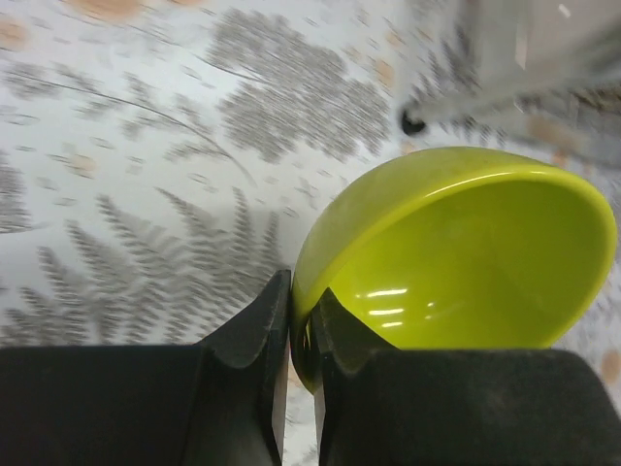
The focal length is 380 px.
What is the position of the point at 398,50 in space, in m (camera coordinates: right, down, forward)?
(0.069, -0.134, 0.273)

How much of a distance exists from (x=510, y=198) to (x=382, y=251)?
0.052m

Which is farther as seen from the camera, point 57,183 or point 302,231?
point 302,231

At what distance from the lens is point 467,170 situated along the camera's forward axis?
98 mm

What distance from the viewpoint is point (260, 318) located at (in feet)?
0.314

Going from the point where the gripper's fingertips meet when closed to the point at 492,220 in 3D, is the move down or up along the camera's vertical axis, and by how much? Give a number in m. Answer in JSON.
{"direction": "up", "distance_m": 0.024}

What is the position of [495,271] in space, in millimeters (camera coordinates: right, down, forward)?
(79, 14, 156)

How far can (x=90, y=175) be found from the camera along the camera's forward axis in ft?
0.636

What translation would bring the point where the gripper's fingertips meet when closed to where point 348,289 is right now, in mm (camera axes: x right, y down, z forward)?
(21, 4, 12)

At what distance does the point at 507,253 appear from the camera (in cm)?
15.1

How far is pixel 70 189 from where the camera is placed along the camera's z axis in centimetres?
19.0

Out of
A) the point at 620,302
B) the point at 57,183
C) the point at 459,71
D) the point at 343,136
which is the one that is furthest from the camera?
the point at 620,302

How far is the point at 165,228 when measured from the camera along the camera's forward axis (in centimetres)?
21.1

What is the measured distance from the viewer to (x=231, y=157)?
0.225 meters

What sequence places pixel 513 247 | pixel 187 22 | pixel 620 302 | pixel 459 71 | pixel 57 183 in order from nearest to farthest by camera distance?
pixel 513 247 → pixel 57 183 → pixel 187 22 → pixel 459 71 → pixel 620 302

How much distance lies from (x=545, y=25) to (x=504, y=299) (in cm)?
20.2

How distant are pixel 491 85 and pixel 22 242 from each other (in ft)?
0.845

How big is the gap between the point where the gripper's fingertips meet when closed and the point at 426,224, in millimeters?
57

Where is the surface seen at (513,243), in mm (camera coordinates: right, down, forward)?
(82, 3, 147)

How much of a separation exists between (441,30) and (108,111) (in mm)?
245

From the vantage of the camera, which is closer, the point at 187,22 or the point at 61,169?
the point at 61,169

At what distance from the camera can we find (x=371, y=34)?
10.32 inches

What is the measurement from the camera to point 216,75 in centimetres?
21.9

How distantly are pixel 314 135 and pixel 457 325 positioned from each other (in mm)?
147

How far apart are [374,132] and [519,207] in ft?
0.486

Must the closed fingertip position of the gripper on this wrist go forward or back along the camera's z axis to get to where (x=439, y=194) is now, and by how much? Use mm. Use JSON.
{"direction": "back", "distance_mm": 56}

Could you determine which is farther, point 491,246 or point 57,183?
point 57,183
